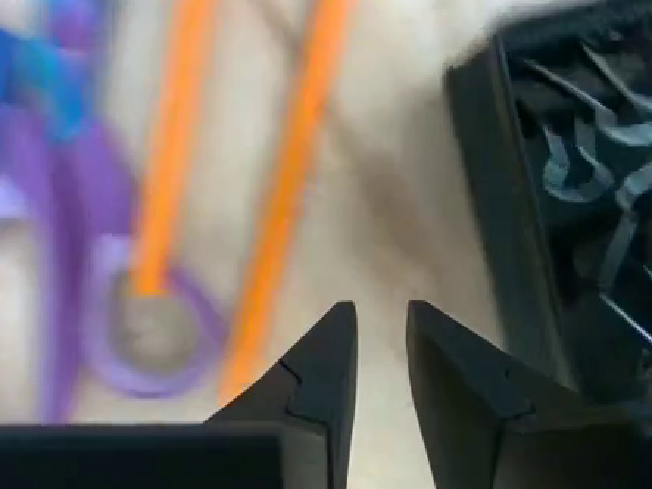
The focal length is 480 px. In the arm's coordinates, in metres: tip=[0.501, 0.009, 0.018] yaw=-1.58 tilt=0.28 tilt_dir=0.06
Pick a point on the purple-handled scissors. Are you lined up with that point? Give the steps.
Purple-handled scissors: at (24, 290)
Where the gripper would land: (384, 305)
Error right in the image ≈ -0.099 m
Error up in the image ≈ 0.004 m
Image right, in the arm's axes = (cos(yaw), sin(yaw)) = (cos(-1.58), sin(-1.58)) = (-0.009, -1.000)
Image up, in the arm's axes = (-sin(yaw), cos(yaw)) = (1.000, -0.009)
Move = error right * image right + error up * image up = -0.099 * (-0.009, -1.000) + 0.004 * (1.000, -0.009) = (0.005, 0.099) m
New position = tip + move = (0.501, 0.009) + (0.005, 0.099) = (0.506, 0.108) m
Distance to move = sqrt(0.005^2 + 0.099^2) = 0.099 m
Lined up (within 0.02 m)? 0.099 >= 0.02, so no
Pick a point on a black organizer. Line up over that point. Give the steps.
Black organizer: at (642, 203)
Where the gripper would land: (384, 305)
Error right in the image ≈ 0.072 m
Error up in the image ≈ 0.029 m
Image right, in the arm's axes = (cos(yaw), sin(yaw)) = (cos(-1.58), sin(-1.58)) = (-0.009, -1.000)
Image up, in the arm's axes = (-sin(yaw), cos(yaw)) = (1.000, -0.009)
Move = error right * image right + error up * image up = 0.072 * (-0.009, -1.000) + 0.029 * (1.000, -0.009) = (0.028, -0.072) m
New position = tip + move = (0.501, 0.009) + (0.028, -0.072) = (0.529, -0.063) m
Distance to move = sqrt(0.028^2 + (-0.072)^2) = 0.077 m
Lined up to begin with (within 0.02 m)? 0.077 >= 0.02, so no
